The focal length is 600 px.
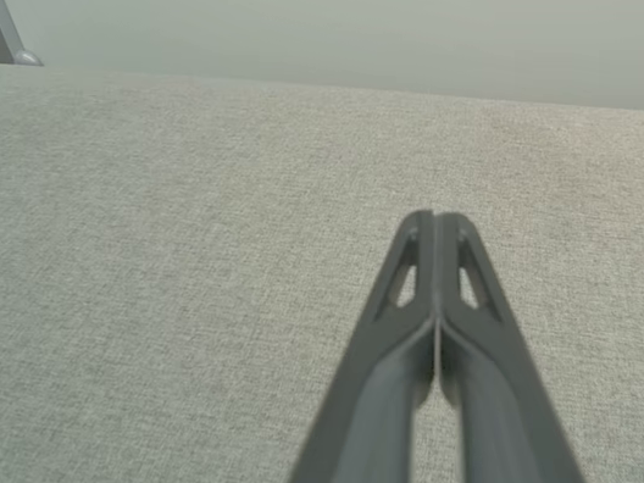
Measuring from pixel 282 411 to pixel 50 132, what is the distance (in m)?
0.27

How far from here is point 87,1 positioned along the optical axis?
2.349 ft

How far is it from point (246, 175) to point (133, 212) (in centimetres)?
6.1

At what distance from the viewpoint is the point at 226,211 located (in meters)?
0.32

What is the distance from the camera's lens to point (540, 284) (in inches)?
10.42

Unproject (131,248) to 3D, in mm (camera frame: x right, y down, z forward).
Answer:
(-91, 2, 310)

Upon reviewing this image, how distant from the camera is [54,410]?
0.820 ft

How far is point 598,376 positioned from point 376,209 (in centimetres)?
13.4

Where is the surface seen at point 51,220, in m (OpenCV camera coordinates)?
(-0.138, -0.012, 0.333)

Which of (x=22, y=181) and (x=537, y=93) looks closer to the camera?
(x=22, y=181)

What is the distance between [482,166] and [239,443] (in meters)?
0.20

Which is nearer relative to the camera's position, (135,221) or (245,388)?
(245,388)

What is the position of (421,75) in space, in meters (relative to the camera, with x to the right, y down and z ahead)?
(0.103, -0.174, 0.608)

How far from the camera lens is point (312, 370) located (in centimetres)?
24.4

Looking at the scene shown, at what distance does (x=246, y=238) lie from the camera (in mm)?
303

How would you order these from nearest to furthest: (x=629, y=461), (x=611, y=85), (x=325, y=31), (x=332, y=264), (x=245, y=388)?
1. (x=629, y=461)
2. (x=245, y=388)
3. (x=332, y=264)
4. (x=611, y=85)
5. (x=325, y=31)

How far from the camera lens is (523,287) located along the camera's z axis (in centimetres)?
26.4

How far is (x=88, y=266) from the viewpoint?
30.3 centimetres

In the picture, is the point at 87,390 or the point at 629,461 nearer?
the point at 629,461

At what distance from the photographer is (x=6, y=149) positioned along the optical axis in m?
0.39

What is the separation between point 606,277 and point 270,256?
15.7cm

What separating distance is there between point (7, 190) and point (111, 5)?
0.43m

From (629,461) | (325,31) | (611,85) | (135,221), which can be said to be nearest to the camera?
(629,461)
